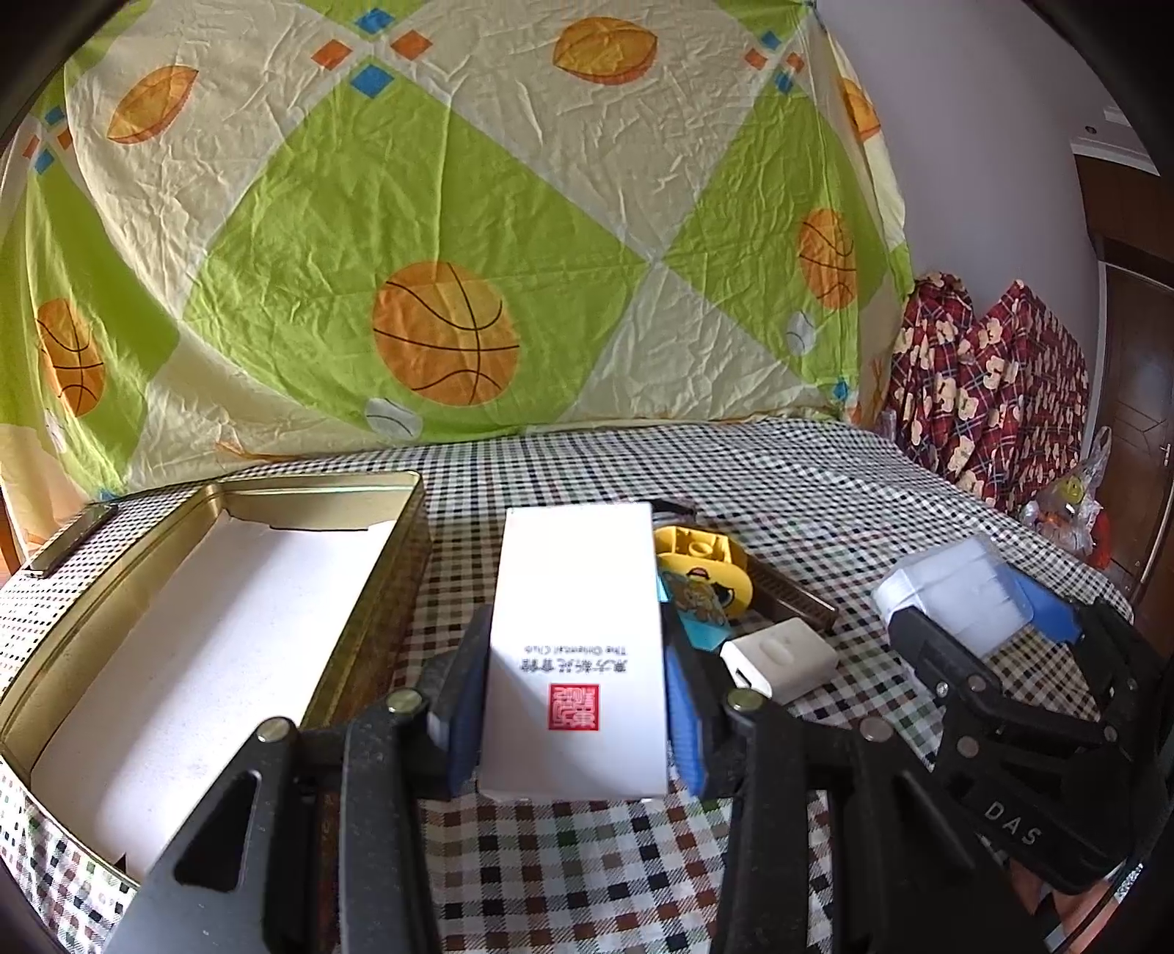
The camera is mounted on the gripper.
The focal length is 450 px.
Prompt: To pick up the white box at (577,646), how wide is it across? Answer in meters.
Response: 0.039 m

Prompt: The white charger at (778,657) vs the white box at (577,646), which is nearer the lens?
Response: the white box

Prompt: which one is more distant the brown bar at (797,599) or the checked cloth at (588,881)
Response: the brown bar

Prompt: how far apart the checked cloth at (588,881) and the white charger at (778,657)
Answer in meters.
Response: 0.124 m

